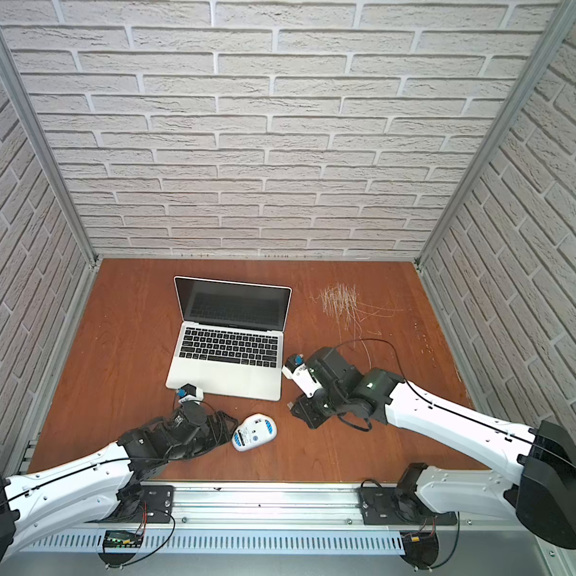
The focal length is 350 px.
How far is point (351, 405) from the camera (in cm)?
59.1
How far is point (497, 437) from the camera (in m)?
0.458
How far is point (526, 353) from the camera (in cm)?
81.6
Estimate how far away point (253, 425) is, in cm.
84.2
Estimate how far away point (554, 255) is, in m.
0.743
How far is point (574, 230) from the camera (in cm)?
69.9
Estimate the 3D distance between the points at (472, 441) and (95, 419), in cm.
79.9
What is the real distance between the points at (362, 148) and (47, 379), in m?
1.097
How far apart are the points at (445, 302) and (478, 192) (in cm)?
35.2
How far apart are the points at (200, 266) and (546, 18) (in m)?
1.046
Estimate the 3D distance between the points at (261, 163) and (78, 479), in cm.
85.7
